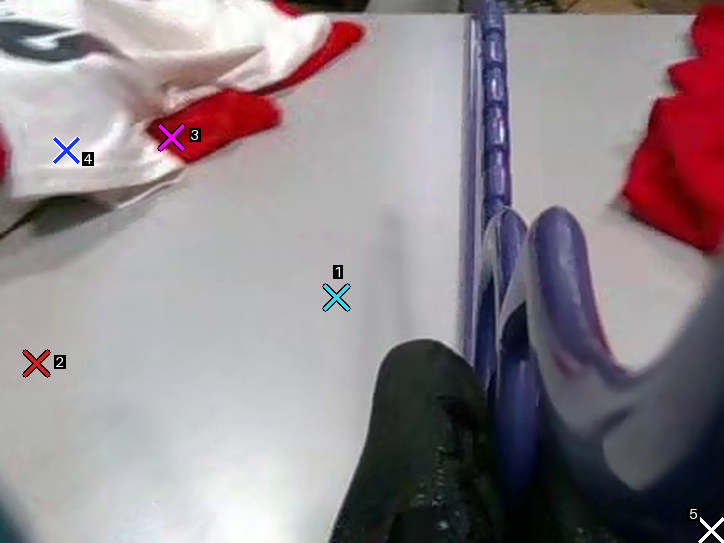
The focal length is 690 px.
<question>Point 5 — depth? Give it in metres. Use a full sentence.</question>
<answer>The camera depth at point 5 is 0.060 m.</answer>
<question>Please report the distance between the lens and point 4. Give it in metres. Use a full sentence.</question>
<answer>The camera is separated from point 4 by 0.378 m.</answer>
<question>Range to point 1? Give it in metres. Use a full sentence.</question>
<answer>The depth of point 1 is 0.307 m.</answer>
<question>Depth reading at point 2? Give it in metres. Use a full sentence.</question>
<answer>The estimated depth of point 2 from the camera is 0.281 m.</answer>
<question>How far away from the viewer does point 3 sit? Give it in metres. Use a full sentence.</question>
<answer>Relative to the camera, point 3 sits at a depth of 0.457 m.</answer>
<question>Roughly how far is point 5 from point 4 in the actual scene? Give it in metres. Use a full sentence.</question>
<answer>Between point 5 and point 4, the distance is 0.378 m.</answer>
